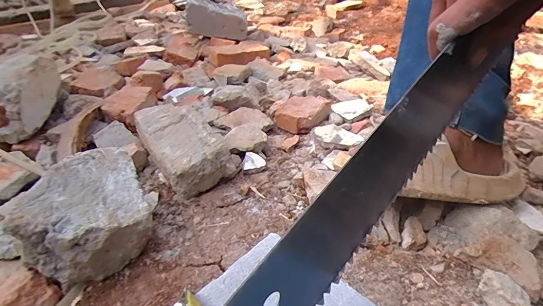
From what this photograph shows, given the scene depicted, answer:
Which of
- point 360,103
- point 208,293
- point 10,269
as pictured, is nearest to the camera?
point 208,293

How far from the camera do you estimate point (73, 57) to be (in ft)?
2.797

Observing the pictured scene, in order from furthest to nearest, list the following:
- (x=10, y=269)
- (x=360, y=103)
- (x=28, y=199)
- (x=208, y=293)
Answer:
(x=360, y=103), (x=10, y=269), (x=28, y=199), (x=208, y=293)

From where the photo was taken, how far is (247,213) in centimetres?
44.7

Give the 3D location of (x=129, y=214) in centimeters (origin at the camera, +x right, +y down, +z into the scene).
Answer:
(-15.4, 6.7, 34.9)

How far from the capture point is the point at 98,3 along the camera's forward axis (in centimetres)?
132.0

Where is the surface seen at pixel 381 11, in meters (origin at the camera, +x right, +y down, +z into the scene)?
(0.449, -0.577, 1.334)

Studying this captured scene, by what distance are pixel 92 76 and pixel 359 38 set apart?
0.857 m

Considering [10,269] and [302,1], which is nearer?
[10,269]

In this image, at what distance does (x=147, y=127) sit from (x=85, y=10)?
1.002m

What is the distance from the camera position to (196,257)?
0.386 metres

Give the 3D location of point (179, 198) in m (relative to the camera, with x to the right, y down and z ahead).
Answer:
(-0.136, 0.067, 0.474)

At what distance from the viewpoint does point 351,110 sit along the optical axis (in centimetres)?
69.9

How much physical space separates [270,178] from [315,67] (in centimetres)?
50.2

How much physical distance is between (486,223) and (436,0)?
29.1cm

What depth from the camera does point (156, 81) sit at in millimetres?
767

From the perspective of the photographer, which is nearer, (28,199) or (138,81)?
(28,199)

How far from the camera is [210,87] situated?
81.3 centimetres

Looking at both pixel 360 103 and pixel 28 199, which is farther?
pixel 360 103

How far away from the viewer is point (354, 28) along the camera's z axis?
124.9 cm

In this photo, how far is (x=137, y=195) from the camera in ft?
1.237

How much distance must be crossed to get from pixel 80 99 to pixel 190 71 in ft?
0.971

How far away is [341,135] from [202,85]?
39.3cm
